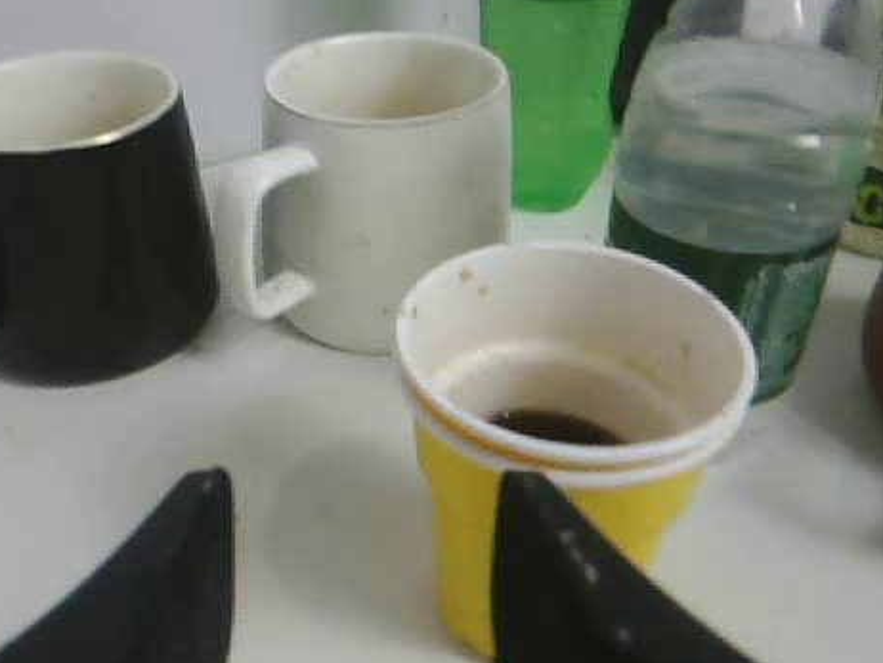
Hit the black mug sideways toward the nearest side edge of the frame. Which way is that, left or right? Left
If I push the black mug from its left side, will it move away from the centre or toward the centre of the photo? Toward the centre
